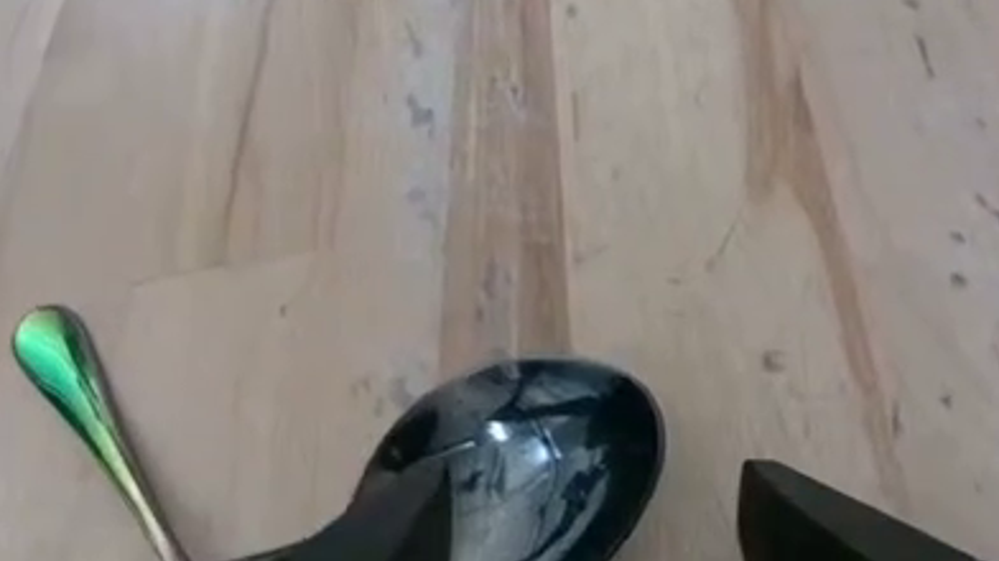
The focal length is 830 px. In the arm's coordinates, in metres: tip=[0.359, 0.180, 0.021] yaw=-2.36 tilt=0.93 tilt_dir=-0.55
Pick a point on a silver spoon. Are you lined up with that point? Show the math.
Silver spoon: at (523, 488)
Spot straight below the gripper: (605, 512)
Gap right in the image ≈ -0.011 m
Gap up in the image ≈ 0.004 m
Image right, in the arm's axes = (cos(yaw), sin(yaw)) = (cos(-2.36), sin(-2.36)) = (-0.710, -0.704)
Image up, in the arm's axes = (-sin(yaw), cos(yaw)) = (0.704, -0.710)
Move = gap right * image right + gap up * image up = -0.011 * (-0.710, -0.704) + 0.004 * (0.704, -0.710) = (0.011, 0.005) m
Target = tip + move = (0.359, 0.180) + (0.011, 0.005) = (0.370, 0.185) m
Distance to move = sqrt(0.011^2 + 0.005^2) = 0.012 m
Lined up (within 0.02 m)? 0.012 < 0.02, so yes
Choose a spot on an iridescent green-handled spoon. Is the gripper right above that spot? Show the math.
Iridescent green-handled spoon: at (85, 409)
Spot straight below the gripper: (605, 512)
Gap right in the image ≈ -0.100 m
Gap up in the image ≈ 0.031 m
Image right, in the arm's axes = (cos(yaw), sin(yaw)) = (cos(-2.36), sin(-2.36)) = (-0.710, -0.704)
Image up, in the arm's axes = (-sin(yaw), cos(yaw)) = (0.704, -0.710)
Move = gap right * image right + gap up * image up = -0.100 * (-0.710, -0.704) + 0.031 * (0.704, -0.710) = (0.093, 0.048) m
Target = tip + move = (0.359, 0.180) + (0.093, 0.048) = (0.452, 0.228) m
Distance to move = sqrt(0.093^2 + 0.048^2) = 0.105 m
Lined up (within 0.02 m)? 0.105 >= 0.02, so no
